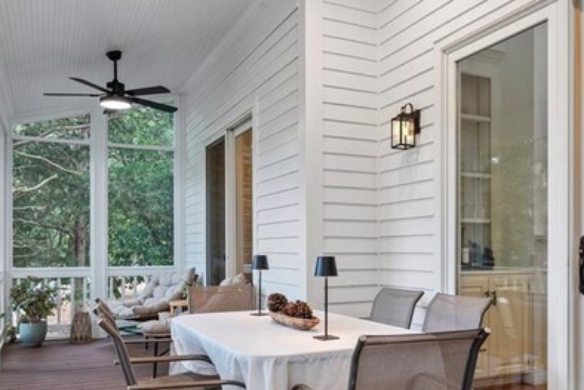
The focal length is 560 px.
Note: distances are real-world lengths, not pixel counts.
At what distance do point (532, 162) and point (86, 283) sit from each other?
21.5 feet

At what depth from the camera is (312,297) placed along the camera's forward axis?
181 inches

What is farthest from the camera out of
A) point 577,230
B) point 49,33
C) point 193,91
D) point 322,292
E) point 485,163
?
point 193,91

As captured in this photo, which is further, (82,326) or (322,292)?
(82,326)

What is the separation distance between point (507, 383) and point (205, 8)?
14.5 feet

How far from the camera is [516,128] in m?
3.56

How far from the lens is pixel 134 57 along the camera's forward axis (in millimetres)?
6922

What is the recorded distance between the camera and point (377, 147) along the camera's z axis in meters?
4.82

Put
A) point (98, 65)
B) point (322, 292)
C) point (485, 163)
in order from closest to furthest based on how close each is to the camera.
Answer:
point (485, 163) < point (322, 292) < point (98, 65)

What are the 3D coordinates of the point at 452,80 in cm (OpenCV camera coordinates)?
(116, -81, 404)

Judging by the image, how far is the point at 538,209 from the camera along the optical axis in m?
3.26

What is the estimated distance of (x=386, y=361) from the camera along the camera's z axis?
1.88 m

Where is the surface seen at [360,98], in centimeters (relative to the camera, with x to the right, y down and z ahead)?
(59, -81, 481)

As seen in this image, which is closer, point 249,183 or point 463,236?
point 463,236

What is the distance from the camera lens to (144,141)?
28.5 ft

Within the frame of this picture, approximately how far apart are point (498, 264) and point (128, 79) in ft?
19.4

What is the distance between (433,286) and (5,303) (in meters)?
5.84

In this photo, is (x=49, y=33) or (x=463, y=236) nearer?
(x=463, y=236)

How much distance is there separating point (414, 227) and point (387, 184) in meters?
0.53

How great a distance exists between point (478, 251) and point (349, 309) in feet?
4.20

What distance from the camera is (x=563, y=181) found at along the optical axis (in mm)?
2994

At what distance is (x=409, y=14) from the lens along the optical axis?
4.46 m

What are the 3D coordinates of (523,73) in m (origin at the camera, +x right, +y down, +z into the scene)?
(1.46, -0.76, 3.50)
